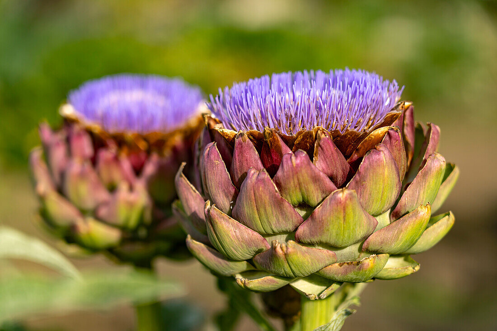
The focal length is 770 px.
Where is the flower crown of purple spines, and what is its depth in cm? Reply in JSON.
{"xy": [307, 100], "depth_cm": 32.4}
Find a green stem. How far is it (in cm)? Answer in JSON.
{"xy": [316, 312], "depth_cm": 34.5}
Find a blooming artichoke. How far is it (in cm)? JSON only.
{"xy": [314, 182], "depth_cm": 30.6}
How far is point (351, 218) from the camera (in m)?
0.30
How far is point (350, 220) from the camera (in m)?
0.30
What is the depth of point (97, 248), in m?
0.43
